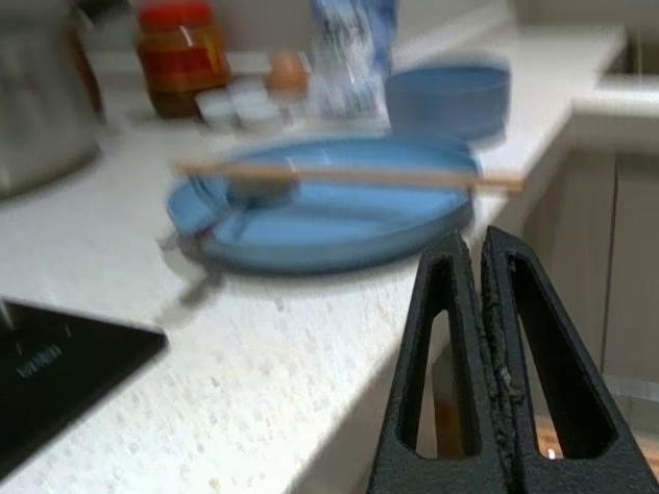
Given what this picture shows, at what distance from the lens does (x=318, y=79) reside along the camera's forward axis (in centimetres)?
70.6

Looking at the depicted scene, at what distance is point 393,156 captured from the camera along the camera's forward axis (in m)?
0.515

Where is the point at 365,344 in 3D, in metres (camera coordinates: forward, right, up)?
(0.316, 0.017, -0.045)

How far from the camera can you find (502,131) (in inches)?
23.29

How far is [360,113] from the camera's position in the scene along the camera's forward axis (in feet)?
2.265

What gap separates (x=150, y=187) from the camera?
0.550m

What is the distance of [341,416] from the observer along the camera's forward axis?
0.907 ft

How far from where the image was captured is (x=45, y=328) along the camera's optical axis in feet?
1.191

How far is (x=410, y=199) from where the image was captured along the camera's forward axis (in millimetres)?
454

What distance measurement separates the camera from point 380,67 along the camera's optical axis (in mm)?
689
